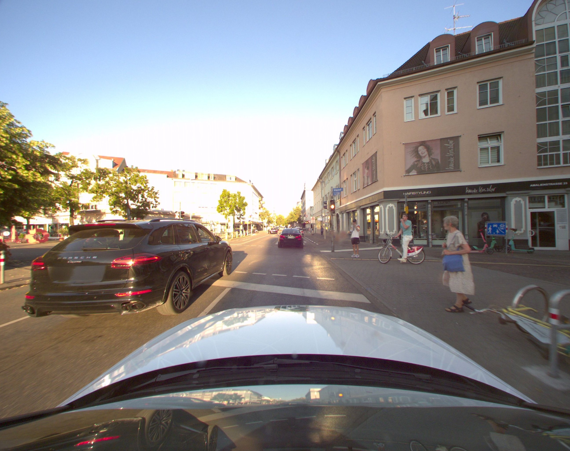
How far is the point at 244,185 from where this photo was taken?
73.2m

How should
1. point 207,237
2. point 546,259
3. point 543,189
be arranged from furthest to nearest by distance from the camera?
1. point 543,189
2. point 546,259
3. point 207,237

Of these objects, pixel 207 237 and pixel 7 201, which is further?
pixel 7 201

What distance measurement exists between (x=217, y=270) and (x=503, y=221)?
512 inches

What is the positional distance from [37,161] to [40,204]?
2.24 m

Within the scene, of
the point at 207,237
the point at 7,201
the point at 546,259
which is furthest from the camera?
the point at 7,201

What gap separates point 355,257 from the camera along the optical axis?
9977 mm

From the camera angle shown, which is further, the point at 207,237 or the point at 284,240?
the point at 284,240

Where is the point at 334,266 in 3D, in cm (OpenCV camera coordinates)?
(169, 154, 786)

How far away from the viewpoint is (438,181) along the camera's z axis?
13.3m

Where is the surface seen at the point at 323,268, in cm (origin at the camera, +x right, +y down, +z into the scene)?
(122, 154, 756)

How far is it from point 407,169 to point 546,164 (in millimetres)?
6694

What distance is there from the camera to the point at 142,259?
310cm

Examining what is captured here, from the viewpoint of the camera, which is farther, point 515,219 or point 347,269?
point 515,219

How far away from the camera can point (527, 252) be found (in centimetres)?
1065

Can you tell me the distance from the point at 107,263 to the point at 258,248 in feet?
40.2

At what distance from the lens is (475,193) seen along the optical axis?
12651mm

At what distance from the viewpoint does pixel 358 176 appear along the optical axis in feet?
65.8

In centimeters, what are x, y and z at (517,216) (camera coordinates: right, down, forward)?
(1280, -43, 1193)

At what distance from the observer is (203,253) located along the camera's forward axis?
4.93 meters

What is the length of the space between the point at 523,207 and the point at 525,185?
116cm

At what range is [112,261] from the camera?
9.44 feet

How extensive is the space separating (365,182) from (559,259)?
1139 cm
